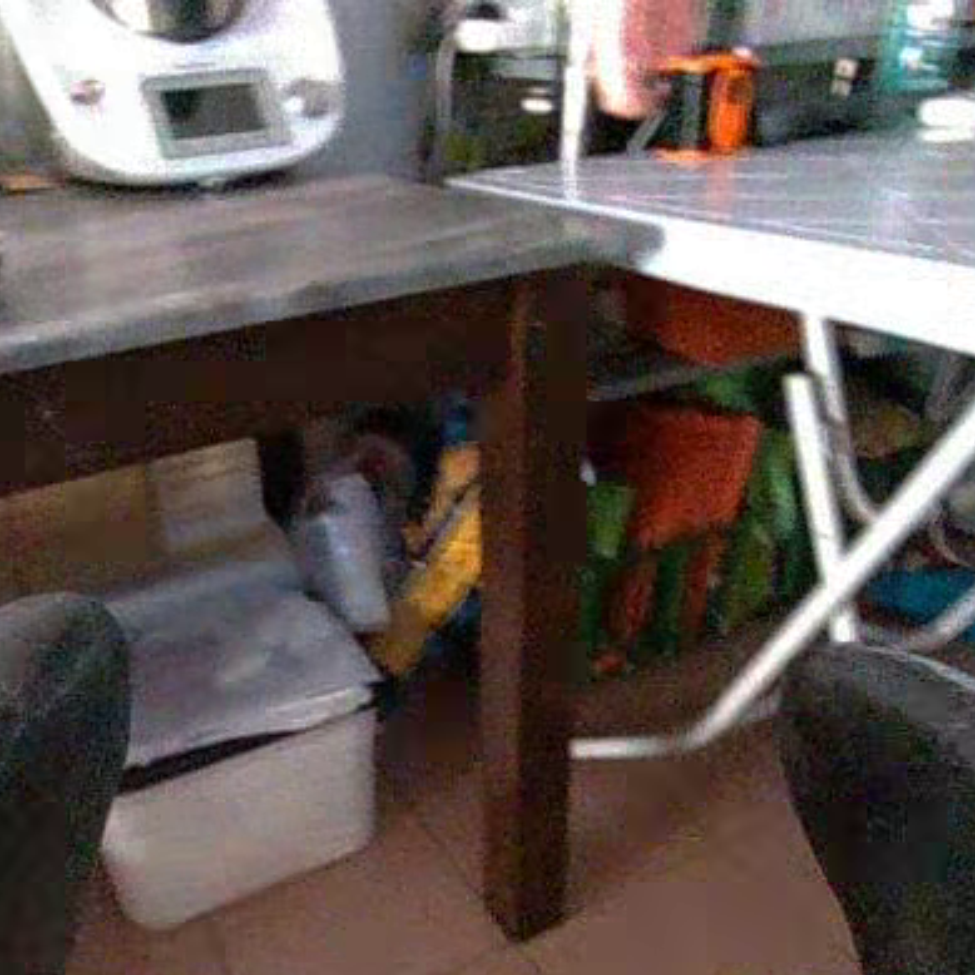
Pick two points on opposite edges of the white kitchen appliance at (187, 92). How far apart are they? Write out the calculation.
Physical size ≈ 27.2 cm
Edges: (33, 92), (342, 92)
Size in pixels = 342 − 33 = 309 px
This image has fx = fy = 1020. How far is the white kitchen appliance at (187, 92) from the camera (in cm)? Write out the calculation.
Depth = focal length × physical size ÷ size in pixels = 1020 × 27.2 ÷ 309 = 89.8 cm
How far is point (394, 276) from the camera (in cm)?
60.6
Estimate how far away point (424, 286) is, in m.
0.62
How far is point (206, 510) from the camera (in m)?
1.17
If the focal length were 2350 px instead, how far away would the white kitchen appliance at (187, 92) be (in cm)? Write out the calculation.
Depth = focal length × physical size ÷ size in pixels = 2350 × 27.2 ÷ 309 = 206.9 cm
